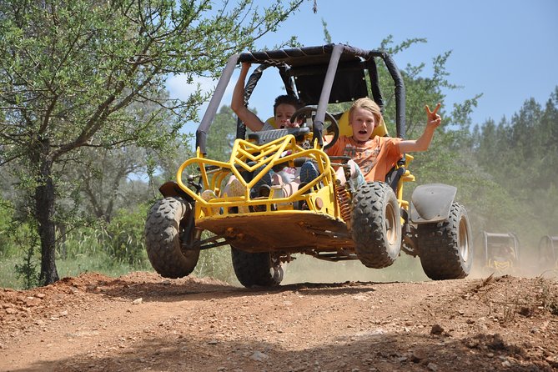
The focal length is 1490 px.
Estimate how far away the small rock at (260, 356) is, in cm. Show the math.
Edge pixels: (251, 354), (267, 359)
True size: about 10.4 cm
Apparent size = sqrt((267 - 251)^2 + (359 - 354)^2) = 17 px
Distance from the camera = focal length * true size / apparent size = 1490 * 10.4 / 17 = 911.5 cm
